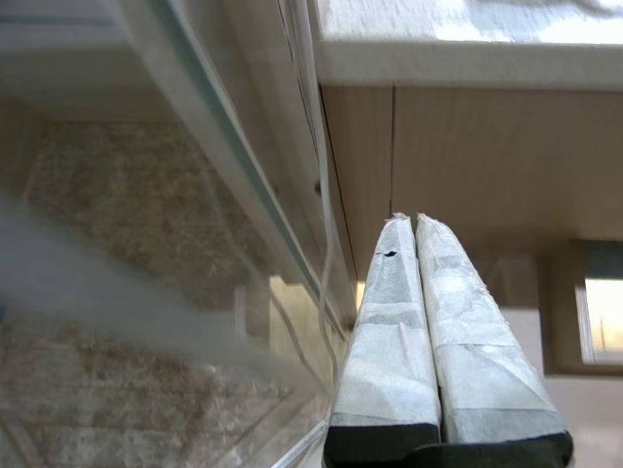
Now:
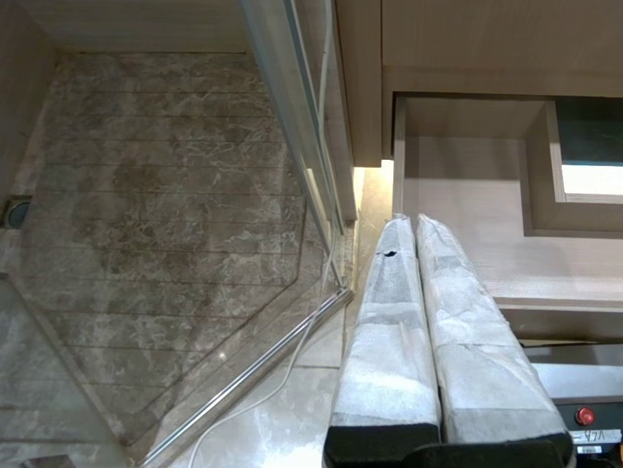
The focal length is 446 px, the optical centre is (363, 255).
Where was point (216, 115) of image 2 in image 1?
[212, 197]
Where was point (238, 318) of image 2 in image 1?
[233, 434]
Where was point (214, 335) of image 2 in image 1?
[207, 453]
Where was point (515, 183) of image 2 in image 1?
[534, 312]
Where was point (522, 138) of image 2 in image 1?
[544, 260]
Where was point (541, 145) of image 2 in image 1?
[566, 285]
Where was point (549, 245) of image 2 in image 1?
[571, 388]
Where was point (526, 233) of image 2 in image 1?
[547, 374]
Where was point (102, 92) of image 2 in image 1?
[90, 169]
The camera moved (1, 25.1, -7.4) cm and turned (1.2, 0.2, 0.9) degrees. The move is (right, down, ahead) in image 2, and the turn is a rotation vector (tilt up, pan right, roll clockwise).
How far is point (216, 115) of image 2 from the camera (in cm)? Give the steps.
In image 1: (212, 197)
Lens distortion: small
Without the rotation = (212, 197) rotated by (-1.2, -0.2, -0.9) degrees = (210, 209)
Parallax in y = 209 − 115 = 94 px
Pixels from centre = 209 − 255 = -46 px
Depth = (focal length × move down − pixels from centre × move ahead) / parallax = (446 × 25.1 − (-46) × (-7.4)) / 94 = (11194.6 − 340.4) / 94 = 10854.2 / 94 = 115.5 cm
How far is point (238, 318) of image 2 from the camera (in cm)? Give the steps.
In image 1: (233, 434)
Lens distortion: small
Without the rotation = (233, 434) rotated by (-1.2, -0.2, -0.9) degrees = (233, 447)
Parallax in y = 447 − 318 = 129 px
Pixels from centre = 447 − 255 = 192 px
Depth = (focal length × move down − pixels from centre × move ahead) / parallax = (446 × 25.1 − 192 × (-7.4)) / 129 = (11194.6 − (-1420.8)) / 129 = 12615.4 / 129 = 97.8 cm
